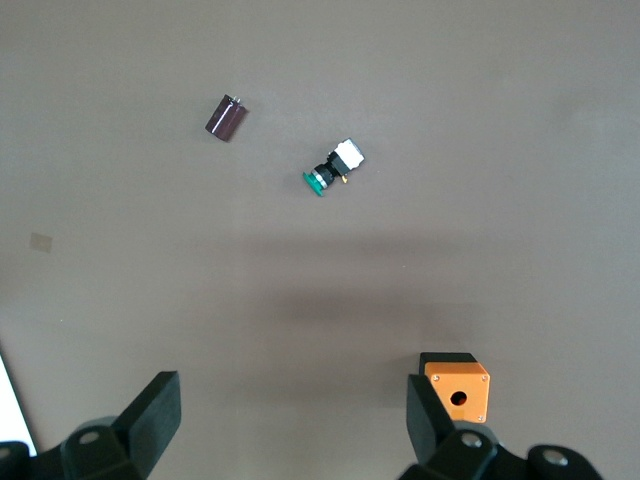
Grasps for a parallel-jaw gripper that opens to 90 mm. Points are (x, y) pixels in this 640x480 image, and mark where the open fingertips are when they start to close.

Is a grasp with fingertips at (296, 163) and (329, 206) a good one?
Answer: Yes

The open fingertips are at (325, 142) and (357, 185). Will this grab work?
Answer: Yes

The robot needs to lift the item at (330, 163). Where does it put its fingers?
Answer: [[320, 151], [349, 187]]

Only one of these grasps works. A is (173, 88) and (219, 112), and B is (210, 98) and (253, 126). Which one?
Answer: B

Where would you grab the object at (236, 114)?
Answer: [[211, 108], [244, 130]]

